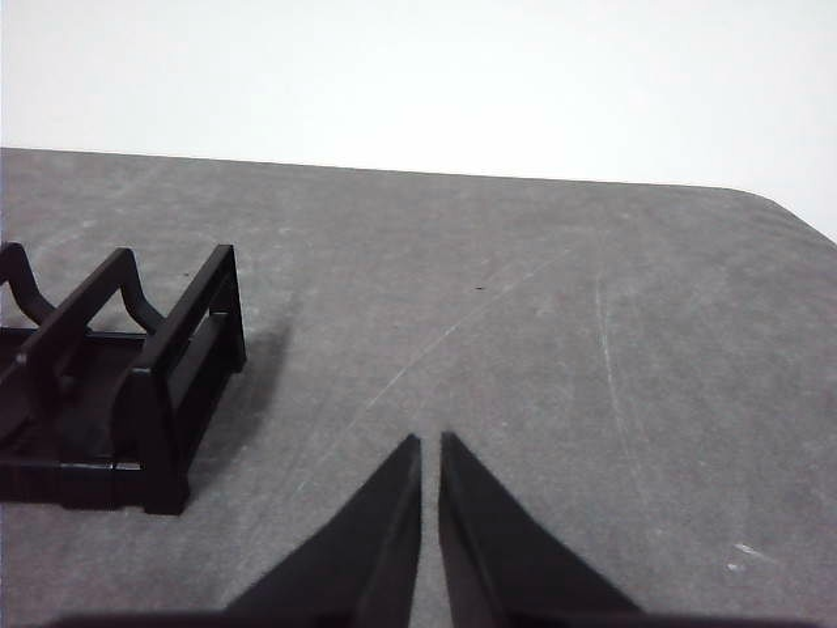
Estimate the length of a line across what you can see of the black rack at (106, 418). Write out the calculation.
Physical size: about 13.1 cm
Opposite edges: (120, 505), (123, 248)
Size in pixels = sqrt((123 - 120)^2 + (505 - 248)^2) = 257 px
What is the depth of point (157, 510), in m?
0.260
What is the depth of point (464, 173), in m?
0.713
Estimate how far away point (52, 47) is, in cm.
63.2
